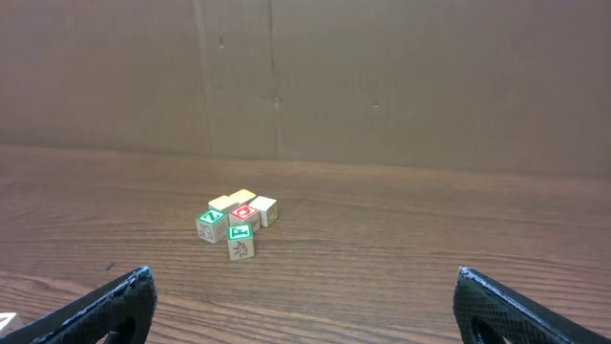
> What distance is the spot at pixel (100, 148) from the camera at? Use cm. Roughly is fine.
73 cm
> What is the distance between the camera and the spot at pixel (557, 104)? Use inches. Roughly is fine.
20 in
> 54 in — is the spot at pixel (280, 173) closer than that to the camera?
yes
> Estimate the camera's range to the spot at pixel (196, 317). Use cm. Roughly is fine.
31 cm
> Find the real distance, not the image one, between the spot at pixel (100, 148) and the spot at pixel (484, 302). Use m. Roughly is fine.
0.85 m
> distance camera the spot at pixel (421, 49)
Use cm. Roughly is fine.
51 cm
